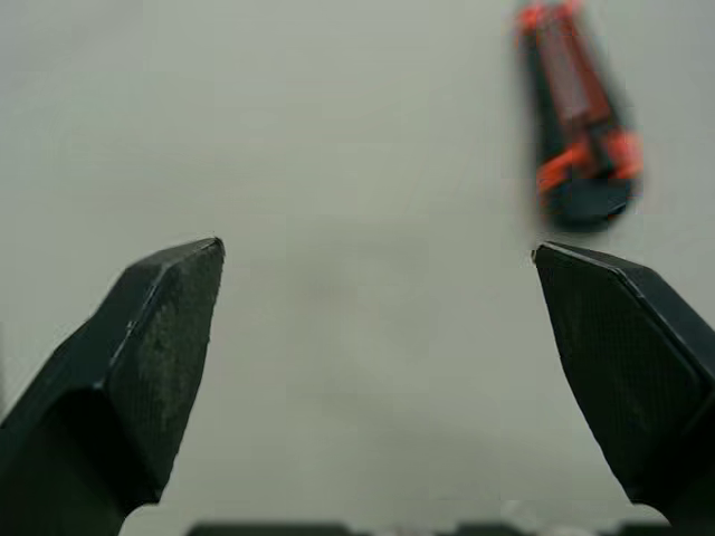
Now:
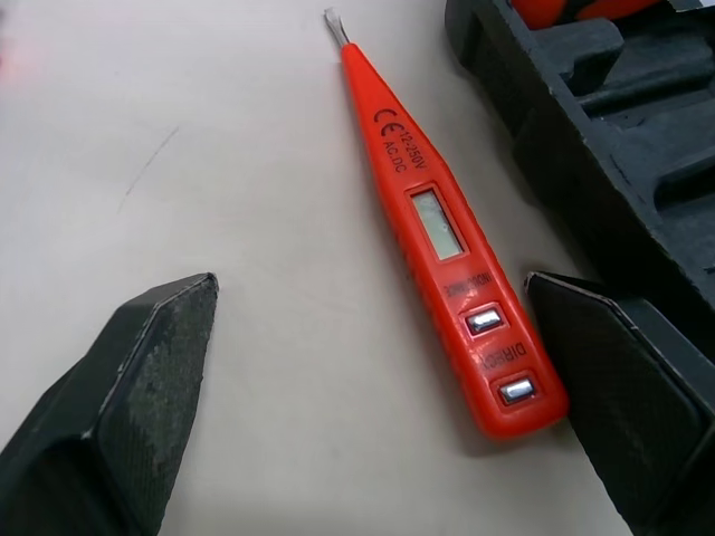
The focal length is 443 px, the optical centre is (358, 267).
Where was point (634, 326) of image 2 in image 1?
on the gripper
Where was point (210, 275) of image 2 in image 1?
on the gripper
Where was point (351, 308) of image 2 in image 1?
out of view
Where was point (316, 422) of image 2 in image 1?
out of view
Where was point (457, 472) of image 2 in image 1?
out of view
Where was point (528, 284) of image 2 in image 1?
on the gripper
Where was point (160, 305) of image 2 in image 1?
on the gripper
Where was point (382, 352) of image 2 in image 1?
out of view
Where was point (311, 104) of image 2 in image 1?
out of view
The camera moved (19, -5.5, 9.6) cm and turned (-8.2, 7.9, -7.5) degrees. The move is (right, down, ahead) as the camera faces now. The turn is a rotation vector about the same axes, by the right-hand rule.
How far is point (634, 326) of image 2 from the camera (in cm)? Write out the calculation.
In image 1: it moves with the camera, so can't triangulate
Depth ~ 6.5 cm
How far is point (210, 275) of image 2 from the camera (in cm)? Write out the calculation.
In image 1: it moves with the camera, so can't triangulate
Depth ~ 9.4 cm
